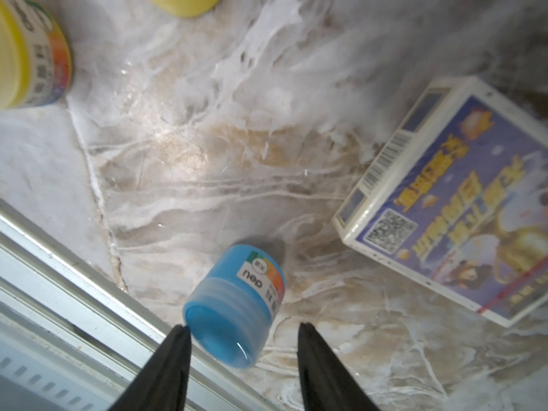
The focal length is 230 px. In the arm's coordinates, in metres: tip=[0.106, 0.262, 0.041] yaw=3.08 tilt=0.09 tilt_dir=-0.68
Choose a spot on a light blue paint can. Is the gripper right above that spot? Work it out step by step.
Light blue paint can: pixel (234, 303)
Where the gripper would land: (246, 335)
Offset right in the image ≈ -0.005 m
Offset up in the image ≈ 0.015 m
Image right, in the arm's axes = (cos(yaw), sin(yaw)) = (cos(3.08), sin(3.08)) = (-0.998, 0.062)
Image up, in the arm's axes = (-sin(yaw), cos(yaw)) = (-0.062, -0.998)
Move = offset right × image right + offset up × image up = -0.005 × (-0.998, 0.062) + 0.015 × (-0.062, -0.998) = (0.004, -0.015) m
Goal = tip + move = (0.106, 0.262) + (0.004, -0.015) = (0.110, 0.247) m
Length of the move = √(0.004² + (-0.015)²) = 0.016 m
Lined up (within 0.02 m)? 0.016 < 0.02, so yes
